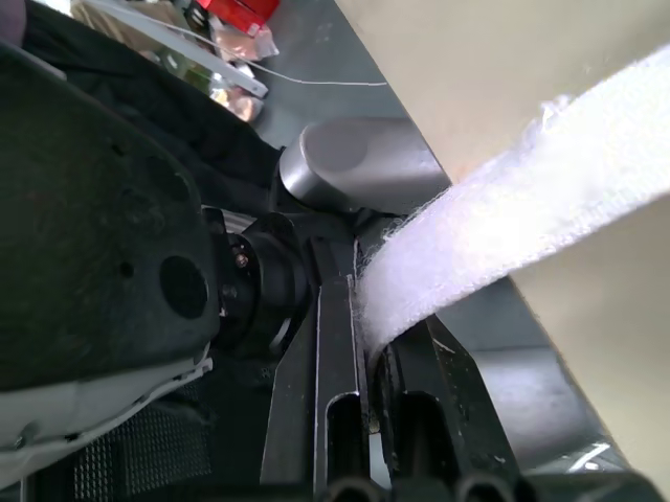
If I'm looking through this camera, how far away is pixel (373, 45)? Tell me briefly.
Depth: 20 cm.
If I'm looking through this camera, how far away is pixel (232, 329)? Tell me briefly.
Depth: 21 cm.
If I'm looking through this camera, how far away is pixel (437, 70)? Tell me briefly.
Depth: 18 cm.
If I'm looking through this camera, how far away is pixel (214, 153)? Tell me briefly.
Depth: 85 cm.
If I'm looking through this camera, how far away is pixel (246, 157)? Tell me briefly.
Depth: 91 cm.
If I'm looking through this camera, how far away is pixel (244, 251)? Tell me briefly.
Depth: 23 cm.
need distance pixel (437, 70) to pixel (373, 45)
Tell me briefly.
roughly 4 cm
